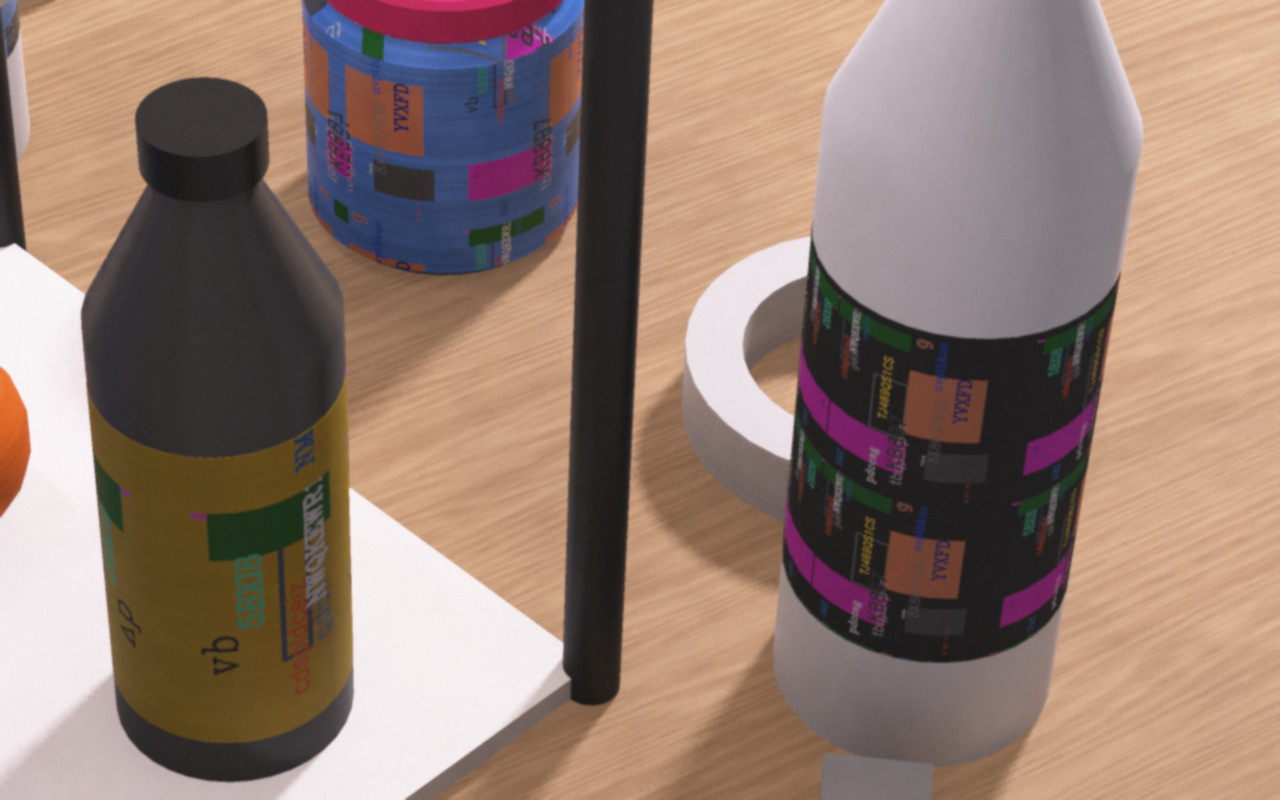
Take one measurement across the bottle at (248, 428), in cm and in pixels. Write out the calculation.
Actual size ≈ 6.1 cm
Opposite edges: (91, 433), (347, 425)
Size in pixels = √((347 - 91)² + (433 - 425)²) = 256 px
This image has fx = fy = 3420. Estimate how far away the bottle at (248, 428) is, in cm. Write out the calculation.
Depth = focal length · actual size / size in pixels = 3420 · 6.1 / 256 = 81.5 cm
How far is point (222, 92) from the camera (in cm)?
78.4
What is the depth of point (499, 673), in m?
0.913
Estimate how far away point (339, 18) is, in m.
1.000
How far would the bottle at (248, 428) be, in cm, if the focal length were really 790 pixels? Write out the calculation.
Depth = focal length · actual size / size in pixels = 790 · 6.1 / 256 = 18.8 cm
